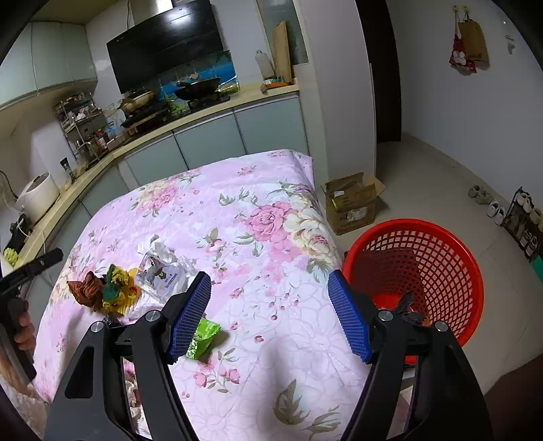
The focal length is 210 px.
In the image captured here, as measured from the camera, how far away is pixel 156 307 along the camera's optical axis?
0.760 ft

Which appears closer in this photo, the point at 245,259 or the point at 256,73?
the point at 245,259

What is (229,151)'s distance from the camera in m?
1.166

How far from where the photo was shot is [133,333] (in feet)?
0.196

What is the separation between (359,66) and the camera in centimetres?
72.0

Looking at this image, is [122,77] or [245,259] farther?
[122,77]

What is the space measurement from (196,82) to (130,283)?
1.187 meters

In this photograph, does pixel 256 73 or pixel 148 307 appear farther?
pixel 256 73

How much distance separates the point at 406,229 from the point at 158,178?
1299 millimetres

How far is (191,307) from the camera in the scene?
89mm

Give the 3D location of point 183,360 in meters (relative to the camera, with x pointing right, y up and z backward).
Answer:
(-0.092, -0.148, -0.174)

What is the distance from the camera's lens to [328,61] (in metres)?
0.699

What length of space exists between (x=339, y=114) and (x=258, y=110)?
447 mm

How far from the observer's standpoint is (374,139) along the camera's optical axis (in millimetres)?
985

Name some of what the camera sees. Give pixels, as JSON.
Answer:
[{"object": "clear printed packet", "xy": [161, 271]}]

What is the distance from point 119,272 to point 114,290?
0.089ft

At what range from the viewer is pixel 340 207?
1.035 metres

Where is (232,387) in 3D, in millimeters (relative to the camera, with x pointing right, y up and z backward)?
(-34, -152, -146)
